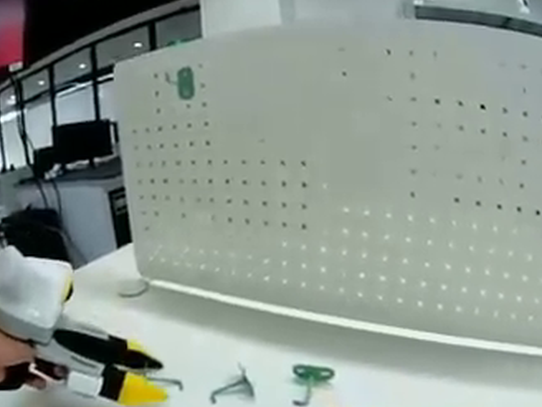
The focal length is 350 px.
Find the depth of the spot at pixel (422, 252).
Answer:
It's 37.6 centimeters away.
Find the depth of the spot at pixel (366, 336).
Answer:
It's 40.6 centimeters away.
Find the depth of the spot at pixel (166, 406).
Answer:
It's 28.9 centimeters away.
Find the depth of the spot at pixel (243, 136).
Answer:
It's 43.1 centimeters away.
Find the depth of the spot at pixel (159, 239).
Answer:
It's 52.5 centimeters away.
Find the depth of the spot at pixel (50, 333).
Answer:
It's 24.2 centimeters away.
